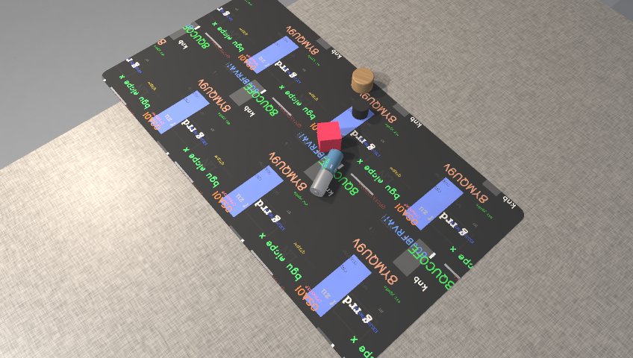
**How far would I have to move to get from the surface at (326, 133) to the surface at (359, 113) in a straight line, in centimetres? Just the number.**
7.0

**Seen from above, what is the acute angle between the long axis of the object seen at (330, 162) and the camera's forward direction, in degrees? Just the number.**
23

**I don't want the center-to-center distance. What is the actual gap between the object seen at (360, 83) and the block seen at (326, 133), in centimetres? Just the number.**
8.2

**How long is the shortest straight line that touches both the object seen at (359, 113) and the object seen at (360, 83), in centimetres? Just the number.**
2.4

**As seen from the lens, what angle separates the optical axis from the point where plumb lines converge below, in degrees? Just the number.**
29

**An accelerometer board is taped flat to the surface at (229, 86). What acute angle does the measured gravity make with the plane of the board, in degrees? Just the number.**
90

